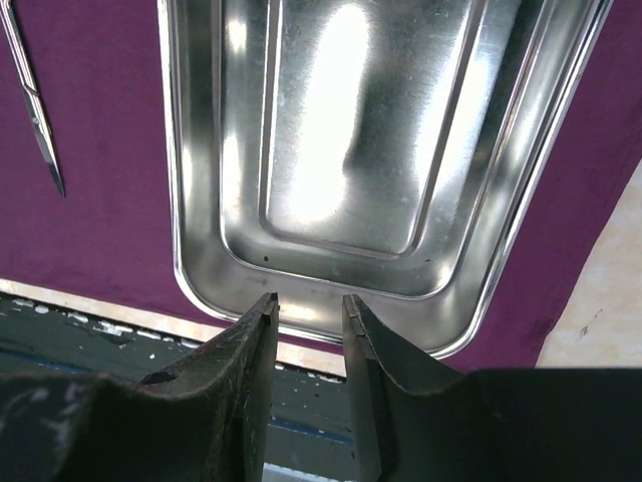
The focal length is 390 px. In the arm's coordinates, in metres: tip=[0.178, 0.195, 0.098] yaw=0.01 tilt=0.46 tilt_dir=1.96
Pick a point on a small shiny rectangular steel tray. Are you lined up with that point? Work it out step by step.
Small shiny rectangular steel tray: pixel (359, 143)
Going straight down, the gripper lands at: (340, 216)
Gap right in the picture ≈ 0.008 m
Gap up in the picture ≈ 0.042 m
Picture right, in the arm's axes = (cos(yaw), sin(yaw)) = (cos(0.01), sin(0.01)) = (1.000, 0.010)
Picture up, in the arm's axes = (-sin(yaw), cos(yaw)) = (-0.010, 1.000)
Move = gap right * picture right + gap up * picture up = 0.008 * (1.000, 0.010) + 0.042 * (-0.010, 1.000) = (0.008, 0.042) m
Goal = tip + move = (0.178, 0.195) + (0.008, 0.042) = (0.186, 0.237) m
Distance to move = sqrt(0.008^2 + 0.042^2) = 0.043 m
Lined up (within 0.02 m)? 0.043 >= 0.02, so no
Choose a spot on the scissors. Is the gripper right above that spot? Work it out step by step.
Scissors: pixel (32, 95)
Going straight down, the gripper lands at: (340, 216)
Gap right in the picture ≈ -0.179 m
Gap up in the picture ≈ 0.061 m
Picture right, in the arm's axes = (cos(yaw), sin(yaw)) = (cos(0.01), sin(0.01)) = (1.000, 0.010)
Picture up, in the arm's axes = (-sin(yaw), cos(yaw)) = (-0.010, 1.000)
Move = gap right * picture right + gap up * picture up = -0.179 * (1.000, 0.010) + 0.061 * (-0.010, 1.000) = (-0.180, 0.059) m
Goal = tip + move = (0.178, 0.195) + (-0.180, 0.059) = (-0.002, 0.254) m
Distance to move = sqrt((-0.180)^2 + 0.059^2) = 0.189 m
Lined up (within 0.02 m)? 0.189 >= 0.02, so no
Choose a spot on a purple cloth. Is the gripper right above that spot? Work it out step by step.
Purple cloth: pixel (96, 243)
Going straight down, the gripper lands at: (340, 216)
Gap right in the picture ≈ -0.166 m
Gap up in the picture ≈ -0.033 m
Picture right, in the arm's axes = (cos(yaw), sin(yaw)) = (cos(0.01), sin(0.01)) = (1.000, 0.010)
Picture up, in the arm's axes = (-sin(yaw), cos(yaw)) = (-0.010, 1.000)
Move = gap right * picture right + gap up * picture up = -0.166 * (1.000, 0.010) + (-0.033) * (-0.010, 1.000) = (-0.166, -0.035) m
Goal = tip + move = (0.178, 0.195) + (-0.166, -0.035) = (0.012, 0.160) m
Distance to move = sqrt((-0.166)^2 + (-0.035)^2) = 0.170 m
Lined up (within 0.02 m)? 0.170 >= 0.02, so no
